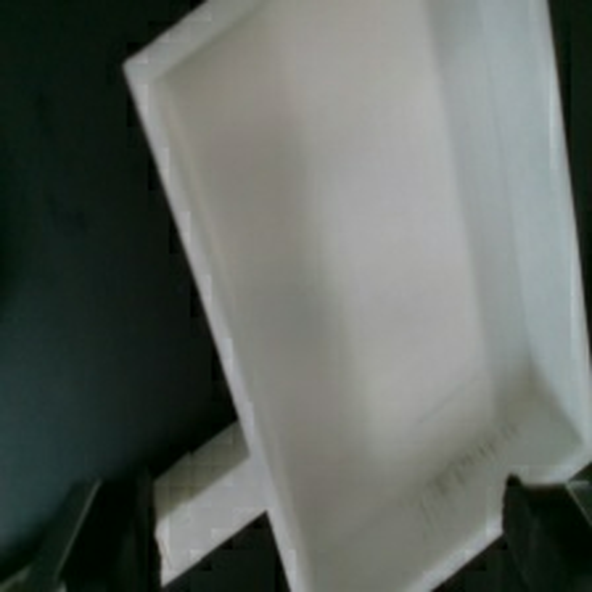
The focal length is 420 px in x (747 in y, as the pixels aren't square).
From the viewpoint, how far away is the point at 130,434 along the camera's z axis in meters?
0.23

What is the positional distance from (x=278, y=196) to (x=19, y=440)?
0.15 meters

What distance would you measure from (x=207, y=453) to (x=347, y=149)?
0.400 feet

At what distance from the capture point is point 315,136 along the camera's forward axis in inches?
8.39

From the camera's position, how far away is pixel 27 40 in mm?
192

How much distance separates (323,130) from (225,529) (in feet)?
0.43

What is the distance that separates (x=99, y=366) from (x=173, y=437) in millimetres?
44

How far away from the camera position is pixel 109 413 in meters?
0.23

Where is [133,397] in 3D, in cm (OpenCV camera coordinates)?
(-9.0, 3.2, 22.7)

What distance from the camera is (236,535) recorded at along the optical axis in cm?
24.8

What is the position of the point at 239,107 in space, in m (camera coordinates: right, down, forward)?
(-0.030, -0.052, 0.208)

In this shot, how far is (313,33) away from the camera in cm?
20.9

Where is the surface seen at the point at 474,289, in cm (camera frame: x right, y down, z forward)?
(9.9, -0.1, 23.8)

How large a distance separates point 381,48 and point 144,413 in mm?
167

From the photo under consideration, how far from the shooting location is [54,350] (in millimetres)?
216

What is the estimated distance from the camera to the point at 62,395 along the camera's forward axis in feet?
0.72

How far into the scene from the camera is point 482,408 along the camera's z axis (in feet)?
0.82

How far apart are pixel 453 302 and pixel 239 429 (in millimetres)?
128
